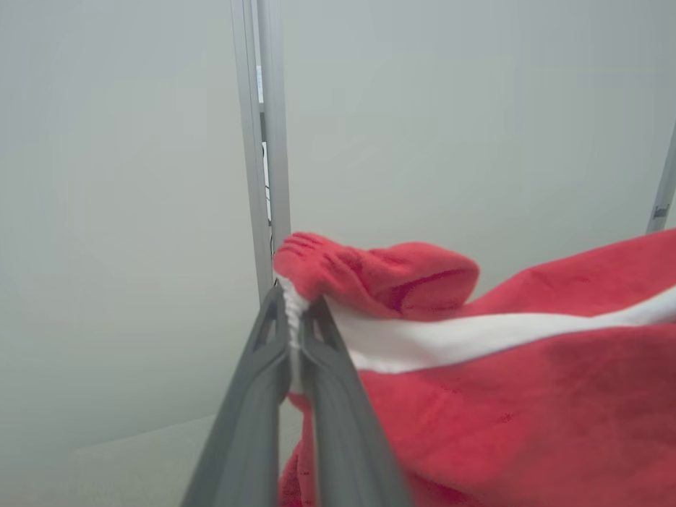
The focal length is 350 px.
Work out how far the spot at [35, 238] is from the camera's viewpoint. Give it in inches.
19.7 inches

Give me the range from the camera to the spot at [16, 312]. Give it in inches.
20.3 inches

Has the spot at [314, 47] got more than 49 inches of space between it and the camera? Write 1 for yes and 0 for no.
0

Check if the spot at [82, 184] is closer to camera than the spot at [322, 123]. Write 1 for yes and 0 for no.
1

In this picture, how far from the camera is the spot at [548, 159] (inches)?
34.5 inches

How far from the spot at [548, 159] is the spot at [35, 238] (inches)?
41.1 inches

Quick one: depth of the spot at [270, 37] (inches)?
22.4 inches

